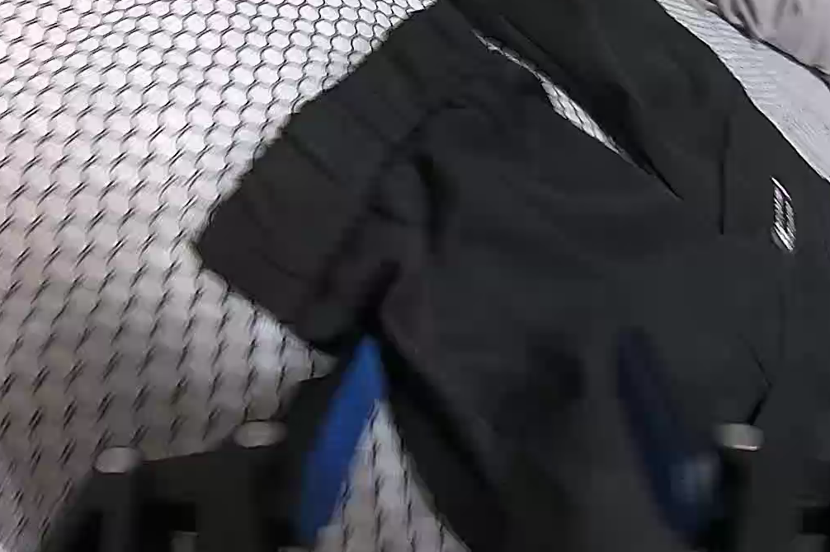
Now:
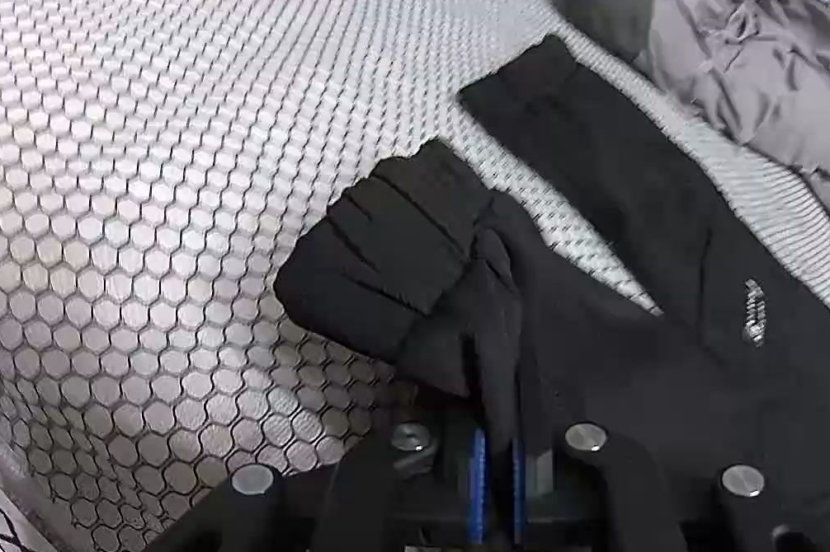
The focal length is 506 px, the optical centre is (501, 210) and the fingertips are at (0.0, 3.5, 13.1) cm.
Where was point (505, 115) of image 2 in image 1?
out of view
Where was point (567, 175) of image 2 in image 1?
[555, 58]
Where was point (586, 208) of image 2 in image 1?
[580, 93]
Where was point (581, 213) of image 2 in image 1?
[574, 99]
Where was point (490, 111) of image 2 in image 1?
out of view
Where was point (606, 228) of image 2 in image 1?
[606, 114]
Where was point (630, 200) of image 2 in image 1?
[635, 88]
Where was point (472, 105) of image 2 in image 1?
out of view
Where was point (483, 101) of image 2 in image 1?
out of view
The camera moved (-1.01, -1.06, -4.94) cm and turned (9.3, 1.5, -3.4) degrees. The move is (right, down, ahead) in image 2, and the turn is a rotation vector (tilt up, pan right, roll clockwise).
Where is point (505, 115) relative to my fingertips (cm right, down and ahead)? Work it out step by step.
Same point in image 1: out of view, so can't triangulate
Depth: about 32.5 cm
Right of the camera = (x - centre x) * depth / focal length = (505 - 501) * 32.5 / 506 = 0.3 cm
Down from the camera = (y - centre y) * depth / focal length = (115 - 210) * 32.5 / 506 = -6.1 cm
Offset = (right, down, depth) - fingertips = (0.3, -6.1, 32.5) - (0.0, 3.5, 13.1) = (0.3, -9.6, 19.4) cm
Is that point where the fingertips would close? no
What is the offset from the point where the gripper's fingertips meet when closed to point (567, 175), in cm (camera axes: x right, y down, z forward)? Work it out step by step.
Same point in image 1: (555, 58)
Lens distortion: too large to triangulate
Depth: about 32.1 cm
Right of the camera = (x - centre x) * depth / focal length = (567 - 501) * 32.1 / 506 = 4.2 cm
Down from the camera = (y - centre y) * depth / focal length = (175 - 210) * 32.1 / 506 = -2.2 cm
Offset = (right, down, depth) - fingertips = (4.2, -2.2, 32.1) - (0.0, 3.5, 13.1) = (4.2, -5.7, 19.0) cm
Is that point where the fingertips would close? no
